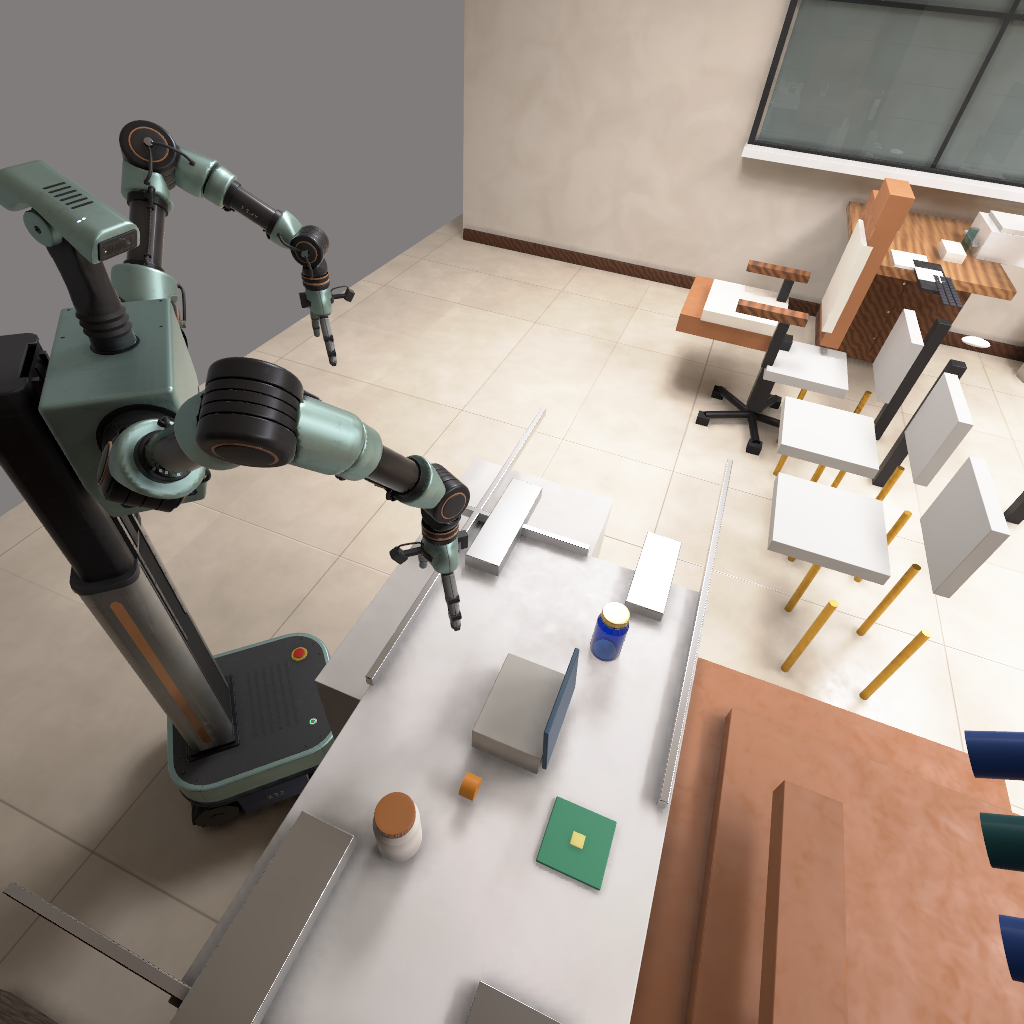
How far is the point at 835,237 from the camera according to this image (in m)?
4.105

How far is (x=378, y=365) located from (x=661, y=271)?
253.3 centimetres

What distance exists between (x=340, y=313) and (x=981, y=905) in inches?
161.97

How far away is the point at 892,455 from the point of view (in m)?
2.875

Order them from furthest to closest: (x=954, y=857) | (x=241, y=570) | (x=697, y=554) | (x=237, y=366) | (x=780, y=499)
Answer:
1. (x=697, y=554)
2. (x=241, y=570)
3. (x=780, y=499)
4. (x=954, y=857)
5. (x=237, y=366)

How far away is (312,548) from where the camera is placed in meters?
2.450

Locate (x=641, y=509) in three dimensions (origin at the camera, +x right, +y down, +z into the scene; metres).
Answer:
(0.617, -0.012, 2.760)

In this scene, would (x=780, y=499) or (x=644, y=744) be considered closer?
(x=644, y=744)

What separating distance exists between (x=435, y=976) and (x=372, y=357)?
3.319m

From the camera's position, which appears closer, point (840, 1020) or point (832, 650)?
point (840, 1020)

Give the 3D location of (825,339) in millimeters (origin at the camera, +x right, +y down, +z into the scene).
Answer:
(1580, -869, 2920)

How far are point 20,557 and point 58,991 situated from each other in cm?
159.5

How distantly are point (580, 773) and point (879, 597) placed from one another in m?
2.090

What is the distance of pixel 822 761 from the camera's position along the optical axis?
1.088 m

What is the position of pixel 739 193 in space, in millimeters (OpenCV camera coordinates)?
(1630, -2282, 4151)

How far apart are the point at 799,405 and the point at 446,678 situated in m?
2.243

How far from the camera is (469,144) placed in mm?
4615

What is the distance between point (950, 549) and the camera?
186.5 centimetres

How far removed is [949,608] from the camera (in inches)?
96.38

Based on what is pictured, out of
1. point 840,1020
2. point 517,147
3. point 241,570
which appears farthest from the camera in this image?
point 517,147

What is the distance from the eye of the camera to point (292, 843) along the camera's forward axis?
0.830m

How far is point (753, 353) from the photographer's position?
395.6cm

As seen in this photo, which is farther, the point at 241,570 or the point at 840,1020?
the point at 241,570
